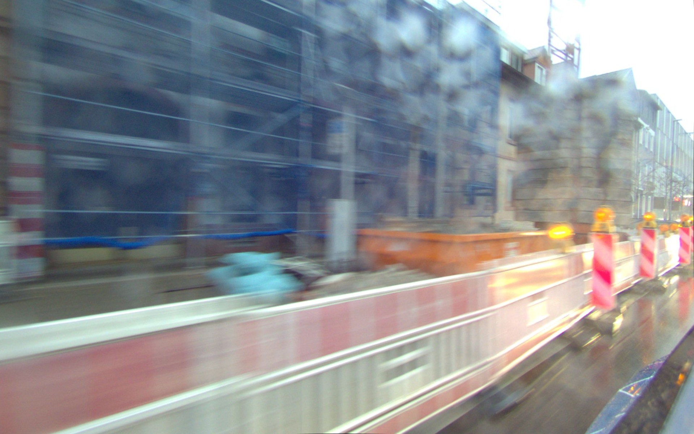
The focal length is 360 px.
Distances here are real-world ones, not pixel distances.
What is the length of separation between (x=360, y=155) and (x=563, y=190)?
19.3 feet

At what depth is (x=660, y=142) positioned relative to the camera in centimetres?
4620

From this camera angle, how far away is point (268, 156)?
27.0 ft

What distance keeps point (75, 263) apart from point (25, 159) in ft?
8.68

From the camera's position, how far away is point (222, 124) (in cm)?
752

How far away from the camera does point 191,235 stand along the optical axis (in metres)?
8.69

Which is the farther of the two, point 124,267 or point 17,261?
point 124,267

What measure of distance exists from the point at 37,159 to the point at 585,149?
40.7 feet

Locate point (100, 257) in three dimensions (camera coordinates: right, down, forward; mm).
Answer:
(-5228, 924, 7752)

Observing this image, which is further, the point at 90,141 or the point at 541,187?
the point at 541,187

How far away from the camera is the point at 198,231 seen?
8758 mm

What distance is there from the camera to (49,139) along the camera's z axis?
19.2 feet

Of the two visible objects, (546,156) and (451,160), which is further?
(451,160)

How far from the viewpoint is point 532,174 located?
35.7ft

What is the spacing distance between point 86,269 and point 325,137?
18.9 feet

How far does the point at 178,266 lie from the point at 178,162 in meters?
2.34

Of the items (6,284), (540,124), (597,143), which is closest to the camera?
(6,284)

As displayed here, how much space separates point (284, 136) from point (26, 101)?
5557 mm

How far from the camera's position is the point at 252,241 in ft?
33.1

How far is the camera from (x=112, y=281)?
6.18 meters

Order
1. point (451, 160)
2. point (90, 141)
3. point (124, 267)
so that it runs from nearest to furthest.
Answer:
point (90, 141)
point (124, 267)
point (451, 160)

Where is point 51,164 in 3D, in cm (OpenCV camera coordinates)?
(-570, -92, 703)

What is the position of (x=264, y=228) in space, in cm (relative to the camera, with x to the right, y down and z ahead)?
(-218, 42, 998)
